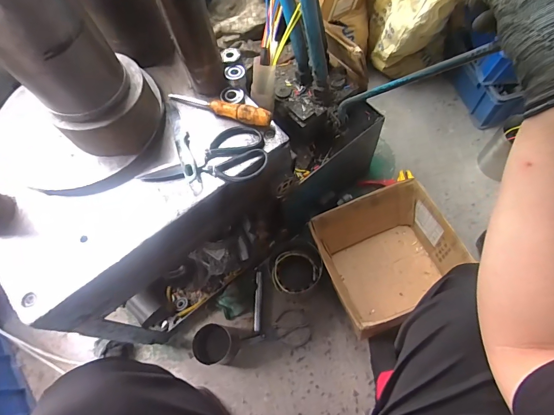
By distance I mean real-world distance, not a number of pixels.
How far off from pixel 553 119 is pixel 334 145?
1.764 feet

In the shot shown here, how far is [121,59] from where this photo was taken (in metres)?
0.56

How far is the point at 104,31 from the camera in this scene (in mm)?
589

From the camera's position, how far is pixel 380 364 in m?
0.82

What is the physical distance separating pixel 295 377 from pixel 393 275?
35.5 cm

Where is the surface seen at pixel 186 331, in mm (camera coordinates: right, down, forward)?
(-227, 318, 921)

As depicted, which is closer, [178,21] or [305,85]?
[178,21]

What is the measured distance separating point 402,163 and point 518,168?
812mm

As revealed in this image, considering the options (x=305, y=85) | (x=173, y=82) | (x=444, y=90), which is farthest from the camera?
(x=444, y=90)

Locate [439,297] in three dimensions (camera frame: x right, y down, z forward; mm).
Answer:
(214, 118, 439)

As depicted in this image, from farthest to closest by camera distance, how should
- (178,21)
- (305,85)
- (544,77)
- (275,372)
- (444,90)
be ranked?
1. (444,90)
2. (275,372)
3. (305,85)
4. (178,21)
5. (544,77)

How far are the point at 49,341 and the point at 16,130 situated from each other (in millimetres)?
591

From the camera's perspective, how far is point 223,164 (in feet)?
1.90

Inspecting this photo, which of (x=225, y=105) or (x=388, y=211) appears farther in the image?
(x=388, y=211)

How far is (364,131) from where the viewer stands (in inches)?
31.33

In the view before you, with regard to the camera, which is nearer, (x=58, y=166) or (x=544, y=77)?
(x=544, y=77)

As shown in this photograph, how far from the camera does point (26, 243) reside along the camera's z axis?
1.824ft

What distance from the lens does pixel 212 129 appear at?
2.043 ft

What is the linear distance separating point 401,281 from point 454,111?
2.170 feet

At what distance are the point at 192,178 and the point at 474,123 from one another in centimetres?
102.0

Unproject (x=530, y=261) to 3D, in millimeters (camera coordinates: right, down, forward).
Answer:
(224, 48, 287)

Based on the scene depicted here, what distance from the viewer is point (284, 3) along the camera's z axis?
0.61 meters

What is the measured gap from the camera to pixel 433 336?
44.0 cm
